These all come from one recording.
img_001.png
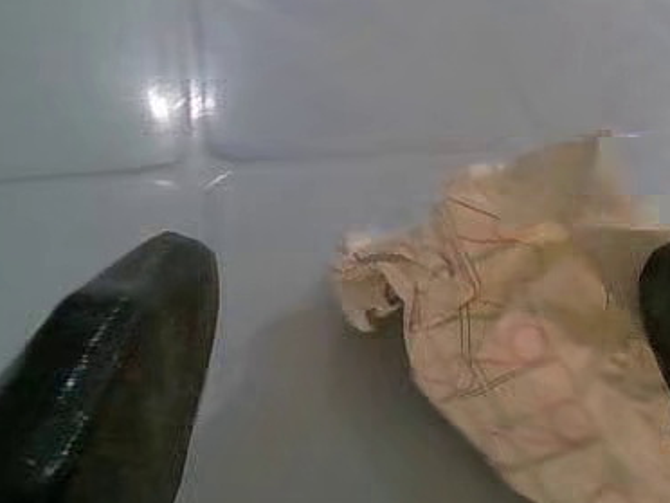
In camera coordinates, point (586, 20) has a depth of 295 mm.
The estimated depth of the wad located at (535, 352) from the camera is 122 mm.
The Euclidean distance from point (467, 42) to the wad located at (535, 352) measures 160 mm.
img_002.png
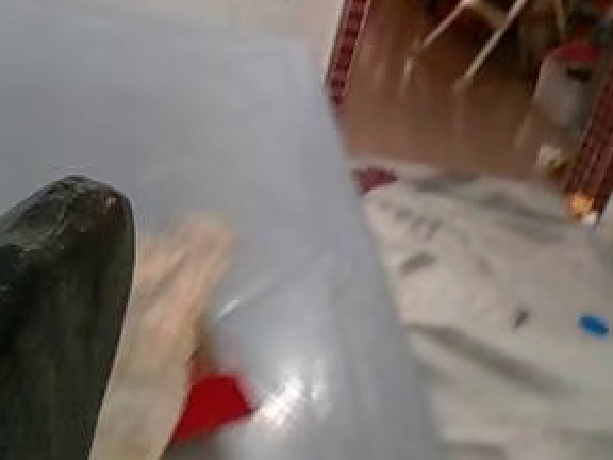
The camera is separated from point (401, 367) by 363 mm.
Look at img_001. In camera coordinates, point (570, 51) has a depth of 268 mm.
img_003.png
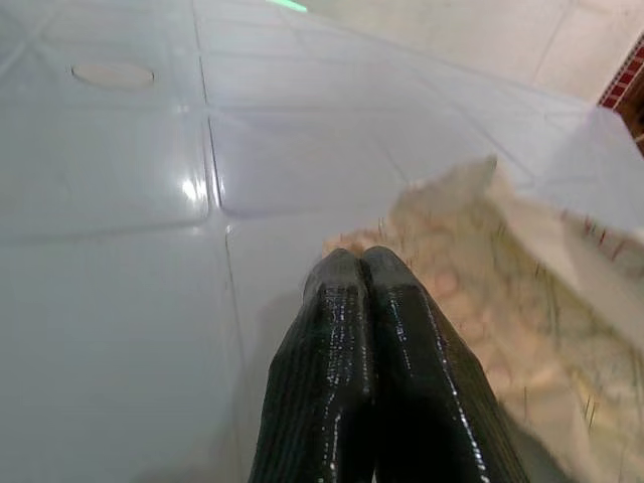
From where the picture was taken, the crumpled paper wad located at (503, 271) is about 124 mm away.
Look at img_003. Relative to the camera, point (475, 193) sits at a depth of 130 mm.
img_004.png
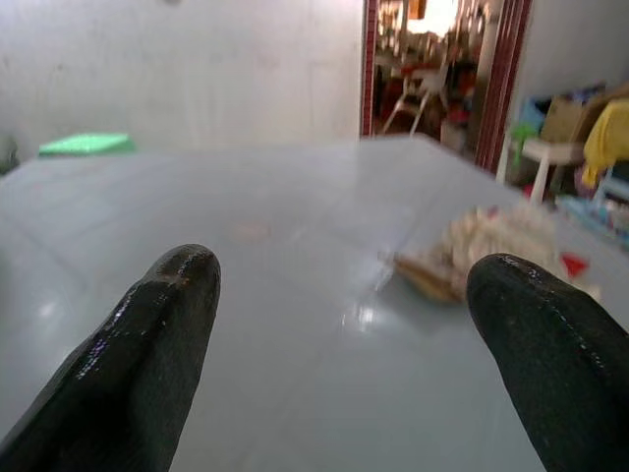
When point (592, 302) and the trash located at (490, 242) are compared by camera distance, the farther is the trash located at (490, 242).
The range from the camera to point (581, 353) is 65 mm.
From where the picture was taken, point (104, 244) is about 420 mm away.
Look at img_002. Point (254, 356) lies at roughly 344 mm from the camera.
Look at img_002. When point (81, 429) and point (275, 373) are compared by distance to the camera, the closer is point (81, 429).
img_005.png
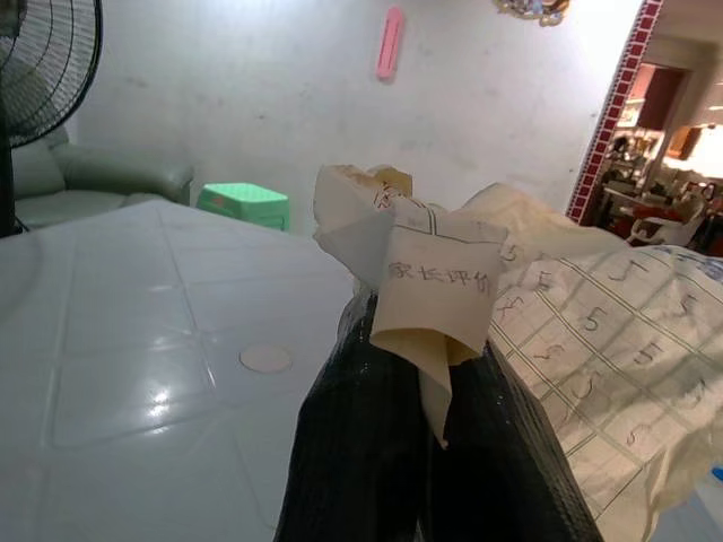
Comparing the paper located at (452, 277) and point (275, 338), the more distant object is point (275, 338).
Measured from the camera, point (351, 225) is 83 mm away.
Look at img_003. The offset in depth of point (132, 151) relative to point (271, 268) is 42 mm.
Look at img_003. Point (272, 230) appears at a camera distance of 158 mm.
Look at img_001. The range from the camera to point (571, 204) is 122 mm.
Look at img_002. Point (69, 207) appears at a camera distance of 91 mm.
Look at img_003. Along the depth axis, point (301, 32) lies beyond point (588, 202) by 194 mm.
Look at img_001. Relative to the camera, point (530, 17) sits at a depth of 285 mm.
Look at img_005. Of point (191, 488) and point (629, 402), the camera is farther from point (191, 488).
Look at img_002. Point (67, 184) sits 99 mm from the camera.
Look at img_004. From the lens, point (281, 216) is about 479 mm away.
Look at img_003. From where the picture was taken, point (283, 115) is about 256 mm away.
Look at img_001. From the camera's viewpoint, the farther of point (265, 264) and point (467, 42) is point (467, 42).
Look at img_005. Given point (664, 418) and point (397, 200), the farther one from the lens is point (664, 418).
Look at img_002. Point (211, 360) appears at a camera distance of 333 mm.
